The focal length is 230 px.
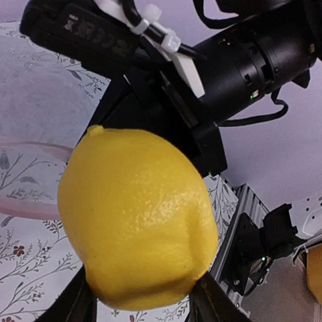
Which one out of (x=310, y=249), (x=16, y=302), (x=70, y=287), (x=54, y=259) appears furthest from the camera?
(x=310, y=249)

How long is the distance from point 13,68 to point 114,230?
0.425 meters

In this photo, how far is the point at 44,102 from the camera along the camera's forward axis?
0.351 metres

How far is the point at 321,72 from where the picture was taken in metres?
0.405

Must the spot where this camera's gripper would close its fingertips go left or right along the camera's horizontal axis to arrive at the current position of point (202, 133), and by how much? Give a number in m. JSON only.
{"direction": "right", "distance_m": 0.028}

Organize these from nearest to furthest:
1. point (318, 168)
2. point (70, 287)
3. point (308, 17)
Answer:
point (70, 287) → point (308, 17) → point (318, 168)

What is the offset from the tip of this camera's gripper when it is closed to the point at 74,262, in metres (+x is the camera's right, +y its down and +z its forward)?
(-0.097, 0.076, 0.156)

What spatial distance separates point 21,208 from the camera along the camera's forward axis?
0.796 feet

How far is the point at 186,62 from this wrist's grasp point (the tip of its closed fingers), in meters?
0.099

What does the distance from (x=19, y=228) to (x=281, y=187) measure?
24.55 inches

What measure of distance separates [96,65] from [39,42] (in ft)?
0.090

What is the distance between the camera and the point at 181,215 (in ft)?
0.234

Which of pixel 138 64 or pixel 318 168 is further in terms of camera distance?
pixel 318 168

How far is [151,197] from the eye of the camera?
2.69 inches

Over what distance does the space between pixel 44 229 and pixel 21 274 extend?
6.6cm

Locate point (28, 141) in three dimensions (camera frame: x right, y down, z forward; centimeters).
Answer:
(-19.3, -2.9, 29.5)

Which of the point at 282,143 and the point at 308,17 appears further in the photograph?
the point at 282,143

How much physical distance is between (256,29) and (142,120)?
0.319 ft

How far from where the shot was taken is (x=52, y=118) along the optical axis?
1.132 feet

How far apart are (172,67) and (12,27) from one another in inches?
19.91

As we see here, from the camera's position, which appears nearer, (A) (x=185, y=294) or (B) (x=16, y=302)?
(A) (x=185, y=294)

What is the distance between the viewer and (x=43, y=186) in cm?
27.8

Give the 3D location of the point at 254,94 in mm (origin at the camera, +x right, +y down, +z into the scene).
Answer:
(62, -44, 139)

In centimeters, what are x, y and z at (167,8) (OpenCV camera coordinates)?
(2.3, -38.2, 48.8)

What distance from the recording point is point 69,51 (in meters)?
0.079

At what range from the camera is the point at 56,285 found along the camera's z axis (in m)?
0.220

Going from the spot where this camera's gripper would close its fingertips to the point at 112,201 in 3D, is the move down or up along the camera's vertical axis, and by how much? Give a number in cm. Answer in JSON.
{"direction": "up", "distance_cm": 3.8}
